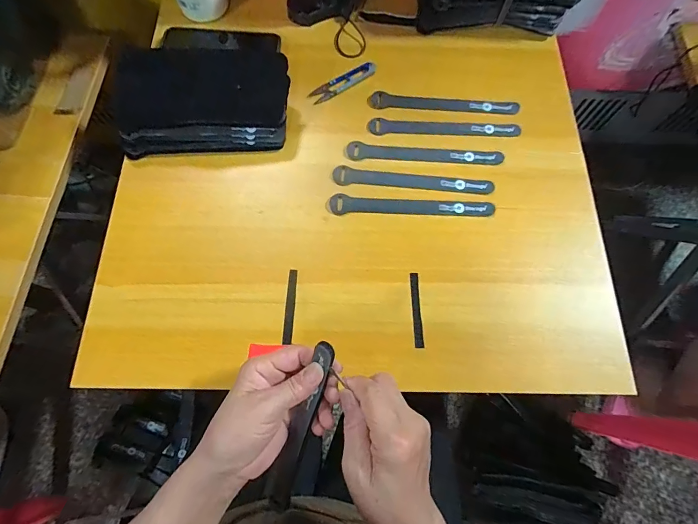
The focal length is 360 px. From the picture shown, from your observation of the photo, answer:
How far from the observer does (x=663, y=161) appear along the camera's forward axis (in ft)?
3.875

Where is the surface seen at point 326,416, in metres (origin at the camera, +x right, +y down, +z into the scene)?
(-0.019, 0.134, 0.317)

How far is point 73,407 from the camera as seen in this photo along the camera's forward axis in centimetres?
87.6

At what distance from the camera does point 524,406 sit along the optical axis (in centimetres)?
78.4

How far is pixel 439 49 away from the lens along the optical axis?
52.5cm

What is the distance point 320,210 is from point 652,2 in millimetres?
646

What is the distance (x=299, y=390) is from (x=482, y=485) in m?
0.647

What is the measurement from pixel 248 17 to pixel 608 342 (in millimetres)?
631

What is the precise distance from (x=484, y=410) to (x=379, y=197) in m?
0.629

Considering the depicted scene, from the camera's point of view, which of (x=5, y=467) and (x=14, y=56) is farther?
(x=5, y=467)

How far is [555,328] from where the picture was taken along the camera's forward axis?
41.2 cm

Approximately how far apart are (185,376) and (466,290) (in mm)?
323

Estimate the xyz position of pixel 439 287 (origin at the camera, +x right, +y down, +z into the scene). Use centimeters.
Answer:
(10.2, 2.9, 41.4)

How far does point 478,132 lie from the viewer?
18.98 inches

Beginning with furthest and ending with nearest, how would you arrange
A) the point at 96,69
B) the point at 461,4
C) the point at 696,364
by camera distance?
1. the point at 696,364
2. the point at 96,69
3. the point at 461,4

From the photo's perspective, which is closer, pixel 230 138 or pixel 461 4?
pixel 230 138

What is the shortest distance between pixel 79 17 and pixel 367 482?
0.786 meters

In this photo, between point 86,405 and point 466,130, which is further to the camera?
point 86,405

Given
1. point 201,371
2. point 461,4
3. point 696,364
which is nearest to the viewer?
point 201,371

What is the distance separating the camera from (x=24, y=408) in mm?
885

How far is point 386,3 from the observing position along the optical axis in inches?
22.13

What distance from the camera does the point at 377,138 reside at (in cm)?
48.0

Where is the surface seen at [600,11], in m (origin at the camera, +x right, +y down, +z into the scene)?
(0.425, -0.421, 0.615)
